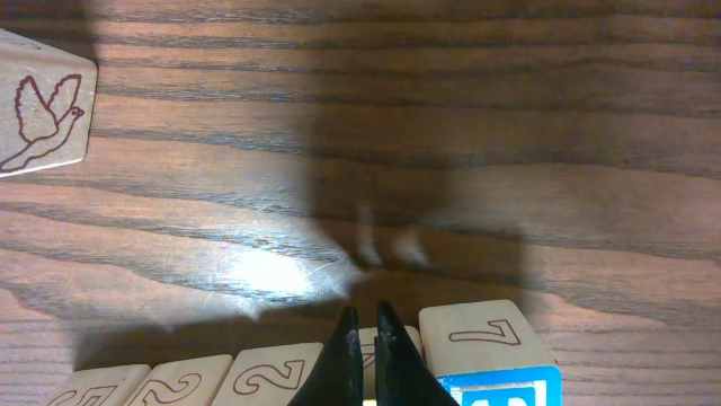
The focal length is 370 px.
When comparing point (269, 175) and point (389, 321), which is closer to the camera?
point (389, 321)

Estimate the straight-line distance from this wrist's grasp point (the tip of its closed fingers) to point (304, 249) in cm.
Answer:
3.1

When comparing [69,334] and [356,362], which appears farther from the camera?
[69,334]

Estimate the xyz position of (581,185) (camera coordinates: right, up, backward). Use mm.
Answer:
(65, 4, -104)

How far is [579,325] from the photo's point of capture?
115mm

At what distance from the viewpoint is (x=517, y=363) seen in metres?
0.087

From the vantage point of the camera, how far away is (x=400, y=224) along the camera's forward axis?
109 mm

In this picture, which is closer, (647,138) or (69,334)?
(647,138)

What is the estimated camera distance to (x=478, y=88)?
3.89 inches

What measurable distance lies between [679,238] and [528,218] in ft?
0.148

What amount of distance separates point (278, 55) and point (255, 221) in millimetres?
48

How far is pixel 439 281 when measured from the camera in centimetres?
11.3

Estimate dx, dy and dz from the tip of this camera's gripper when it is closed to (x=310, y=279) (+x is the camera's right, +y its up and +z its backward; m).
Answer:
(-0.014, 0.010, -0.020)

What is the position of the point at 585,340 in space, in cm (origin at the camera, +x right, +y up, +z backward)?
(7.3, -4.5, -11.6)

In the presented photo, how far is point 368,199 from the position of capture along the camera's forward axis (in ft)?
0.354

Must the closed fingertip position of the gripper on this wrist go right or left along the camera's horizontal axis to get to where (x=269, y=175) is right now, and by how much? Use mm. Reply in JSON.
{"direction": "left", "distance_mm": 25}

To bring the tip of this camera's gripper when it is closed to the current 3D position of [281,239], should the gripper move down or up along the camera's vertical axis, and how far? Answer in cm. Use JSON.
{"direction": "up", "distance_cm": 2.3}

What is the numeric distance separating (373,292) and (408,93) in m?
0.061

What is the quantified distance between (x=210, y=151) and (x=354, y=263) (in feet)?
0.178

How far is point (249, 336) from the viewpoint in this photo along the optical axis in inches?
4.78

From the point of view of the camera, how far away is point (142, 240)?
114 millimetres

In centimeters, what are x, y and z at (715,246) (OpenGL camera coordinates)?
(10.6, -1.3, -10.7)

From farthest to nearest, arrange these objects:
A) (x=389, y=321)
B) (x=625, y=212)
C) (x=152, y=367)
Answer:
(x=152, y=367), (x=625, y=212), (x=389, y=321)

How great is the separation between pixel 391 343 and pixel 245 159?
6.6 cm

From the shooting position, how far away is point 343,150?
10.5 cm

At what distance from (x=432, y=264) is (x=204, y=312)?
7.6cm

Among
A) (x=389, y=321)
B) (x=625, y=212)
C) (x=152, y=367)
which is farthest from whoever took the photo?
(x=152, y=367)
